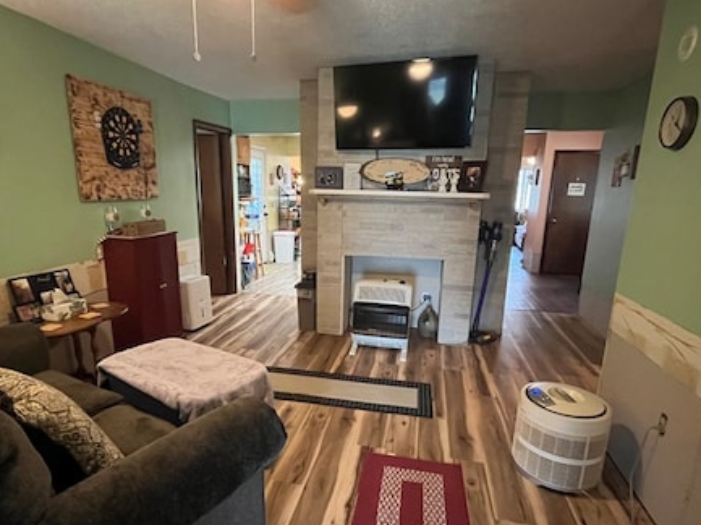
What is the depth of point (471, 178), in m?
3.387
